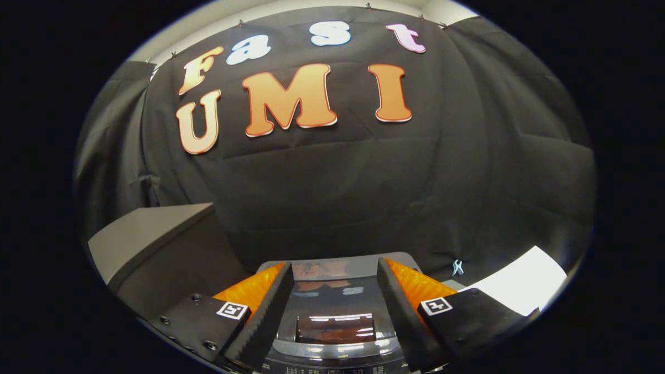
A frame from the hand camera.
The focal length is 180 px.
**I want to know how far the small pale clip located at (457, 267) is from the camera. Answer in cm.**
About 90.1cm

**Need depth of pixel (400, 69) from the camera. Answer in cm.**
About 57.6cm

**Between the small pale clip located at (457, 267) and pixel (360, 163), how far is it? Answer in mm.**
About 1112mm

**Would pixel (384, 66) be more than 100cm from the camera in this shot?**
No

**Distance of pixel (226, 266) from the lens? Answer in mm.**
About 314mm

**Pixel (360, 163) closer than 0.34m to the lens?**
No

